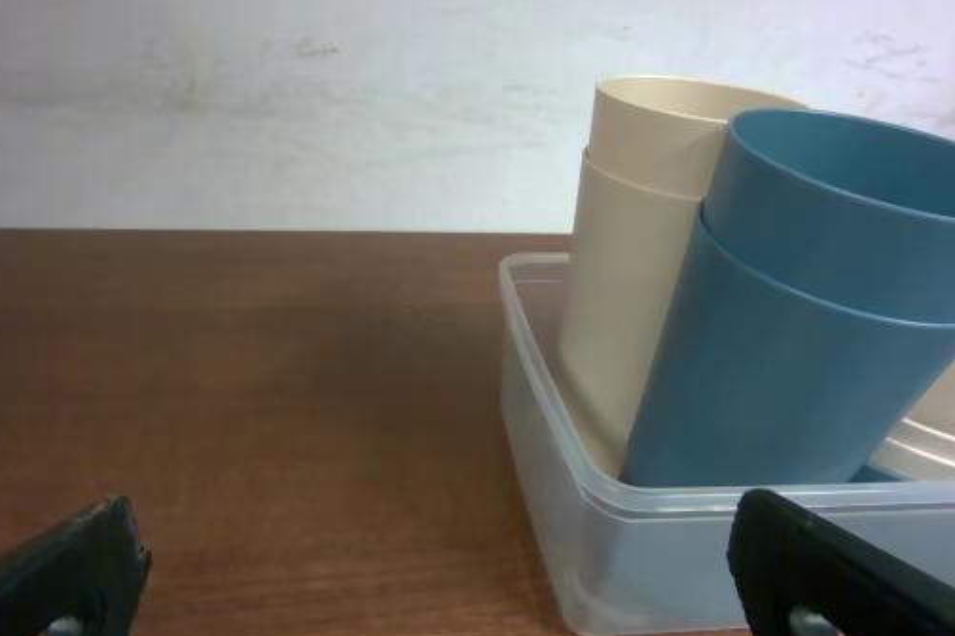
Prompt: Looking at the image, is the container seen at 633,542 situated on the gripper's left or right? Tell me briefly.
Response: Hmm, right.

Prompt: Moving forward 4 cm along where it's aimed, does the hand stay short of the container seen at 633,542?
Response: yes

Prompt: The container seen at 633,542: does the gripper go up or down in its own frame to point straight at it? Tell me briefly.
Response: Shift down.

